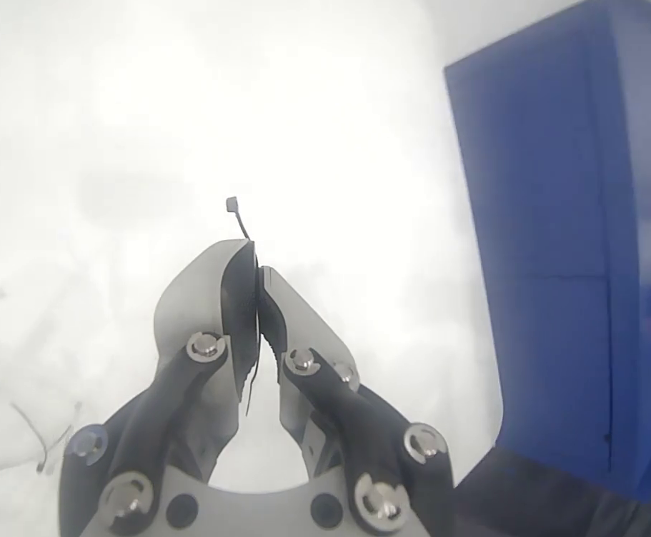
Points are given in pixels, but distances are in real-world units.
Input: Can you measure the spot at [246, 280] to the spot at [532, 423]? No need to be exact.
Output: 62 cm
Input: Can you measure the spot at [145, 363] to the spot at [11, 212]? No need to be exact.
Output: 13 cm
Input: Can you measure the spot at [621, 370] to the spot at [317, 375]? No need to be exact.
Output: 54 cm
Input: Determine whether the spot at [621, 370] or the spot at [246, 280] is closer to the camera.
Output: the spot at [246, 280]
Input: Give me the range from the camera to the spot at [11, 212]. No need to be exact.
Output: 17 cm
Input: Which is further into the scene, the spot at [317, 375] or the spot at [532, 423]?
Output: the spot at [532, 423]
